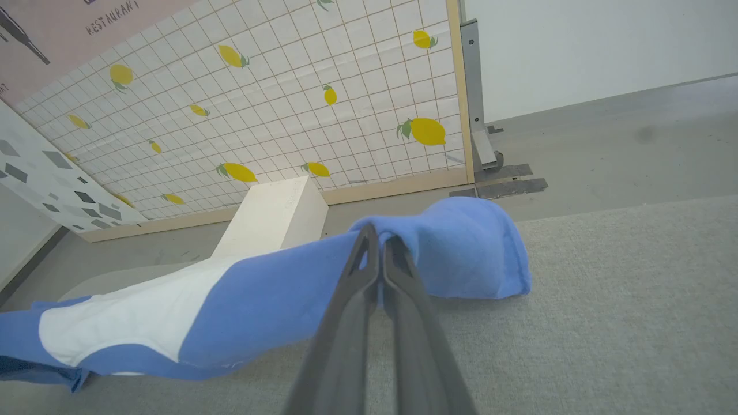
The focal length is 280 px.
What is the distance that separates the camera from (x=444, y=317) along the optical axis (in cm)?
22.6

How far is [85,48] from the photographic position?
2.019ft

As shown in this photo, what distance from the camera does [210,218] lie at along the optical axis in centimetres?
104.6

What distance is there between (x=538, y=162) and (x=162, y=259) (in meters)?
1.286

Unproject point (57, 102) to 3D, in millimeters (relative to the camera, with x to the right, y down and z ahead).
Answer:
(-859, -290, 733)

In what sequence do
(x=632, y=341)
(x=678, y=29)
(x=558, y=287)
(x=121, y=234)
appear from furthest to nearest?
1. (x=121, y=234)
2. (x=678, y=29)
3. (x=558, y=287)
4. (x=632, y=341)

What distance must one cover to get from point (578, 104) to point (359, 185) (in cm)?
64.0

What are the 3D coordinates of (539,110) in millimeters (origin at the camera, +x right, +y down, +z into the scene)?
(475, -269, 785)

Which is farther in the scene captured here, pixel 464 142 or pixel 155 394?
pixel 464 142

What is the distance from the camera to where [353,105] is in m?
0.653

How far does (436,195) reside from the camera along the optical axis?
31.04 inches

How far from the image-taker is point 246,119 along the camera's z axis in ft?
2.346

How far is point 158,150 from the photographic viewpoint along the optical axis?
32.64 inches

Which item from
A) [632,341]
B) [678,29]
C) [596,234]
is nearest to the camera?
[632,341]

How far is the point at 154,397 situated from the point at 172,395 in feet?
0.073

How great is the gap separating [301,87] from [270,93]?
7.8 cm

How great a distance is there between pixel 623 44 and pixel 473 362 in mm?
852

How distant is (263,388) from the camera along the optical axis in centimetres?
22.8

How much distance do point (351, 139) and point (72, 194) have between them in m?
1.129

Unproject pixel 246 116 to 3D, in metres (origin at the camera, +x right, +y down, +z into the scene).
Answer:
(-0.310, -0.229, 0.710)

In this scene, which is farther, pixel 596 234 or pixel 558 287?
pixel 596 234

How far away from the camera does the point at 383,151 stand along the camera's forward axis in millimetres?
737

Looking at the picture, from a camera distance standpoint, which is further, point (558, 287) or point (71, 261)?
point (71, 261)
